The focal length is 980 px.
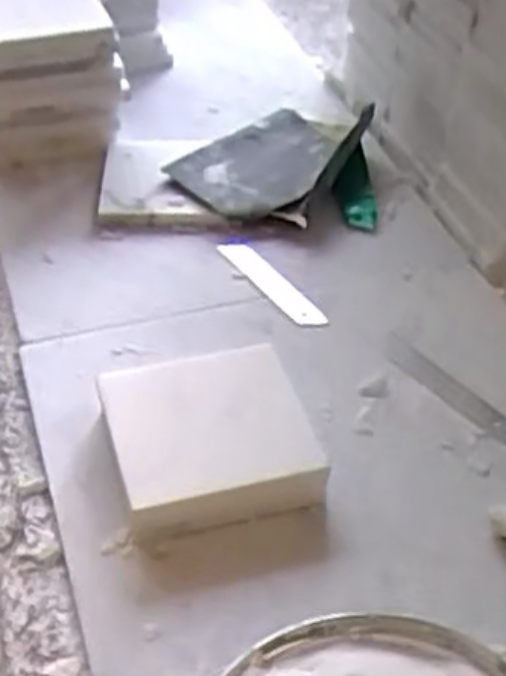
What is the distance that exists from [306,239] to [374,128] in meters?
0.152

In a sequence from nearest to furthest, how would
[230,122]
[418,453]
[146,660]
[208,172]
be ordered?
[146,660] → [418,453] → [208,172] → [230,122]

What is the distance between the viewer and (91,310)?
0.623 m

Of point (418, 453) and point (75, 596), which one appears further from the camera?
point (418, 453)

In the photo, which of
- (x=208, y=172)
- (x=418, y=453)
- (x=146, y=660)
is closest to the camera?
(x=146, y=660)

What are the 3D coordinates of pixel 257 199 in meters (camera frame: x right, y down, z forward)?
(0.003, -0.098, 0.706)

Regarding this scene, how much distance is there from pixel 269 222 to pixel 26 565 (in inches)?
12.17

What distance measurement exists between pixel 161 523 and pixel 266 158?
0.353 m

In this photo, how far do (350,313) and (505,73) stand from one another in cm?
17.1

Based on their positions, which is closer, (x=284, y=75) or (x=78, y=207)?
(x=78, y=207)

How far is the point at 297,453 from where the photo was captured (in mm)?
492

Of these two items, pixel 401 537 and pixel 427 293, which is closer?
pixel 401 537

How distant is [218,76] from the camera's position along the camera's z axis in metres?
0.892

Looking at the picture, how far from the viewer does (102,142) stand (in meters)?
0.751

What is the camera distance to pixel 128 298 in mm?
629

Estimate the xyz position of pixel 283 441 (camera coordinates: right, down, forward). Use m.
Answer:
(0.016, 0.053, 0.497)

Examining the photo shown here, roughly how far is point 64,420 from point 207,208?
0.693ft

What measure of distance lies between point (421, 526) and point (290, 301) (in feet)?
0.638

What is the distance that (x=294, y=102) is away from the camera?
832 mm

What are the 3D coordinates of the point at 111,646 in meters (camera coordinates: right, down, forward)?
(-0.065, 0.142, 0.442)

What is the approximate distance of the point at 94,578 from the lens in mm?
473

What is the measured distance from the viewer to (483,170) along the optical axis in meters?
0.655

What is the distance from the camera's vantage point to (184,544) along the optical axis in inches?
18.87
